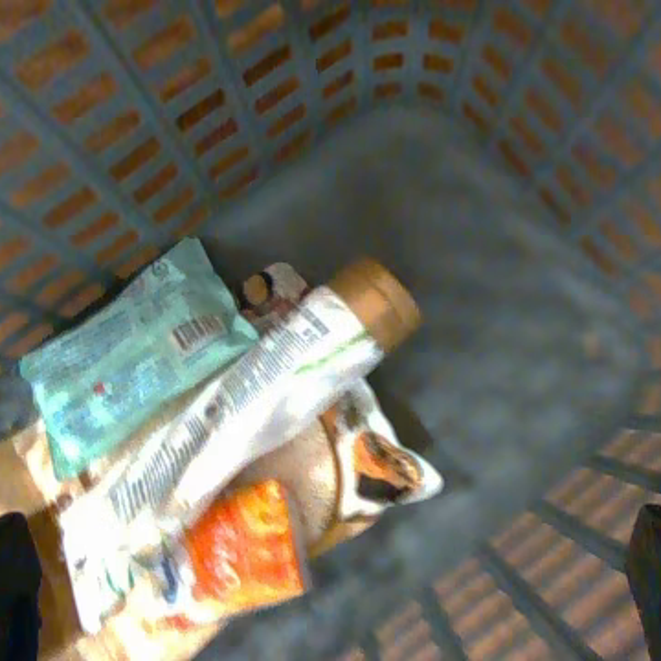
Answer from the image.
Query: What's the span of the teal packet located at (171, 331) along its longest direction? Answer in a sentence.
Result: The span of the teal packet located at (171, 331) along its longest direction is 11.4 cm.
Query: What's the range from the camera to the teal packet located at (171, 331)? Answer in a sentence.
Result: The depth of the teal packet located at (171, 331) is 30.4 cm.
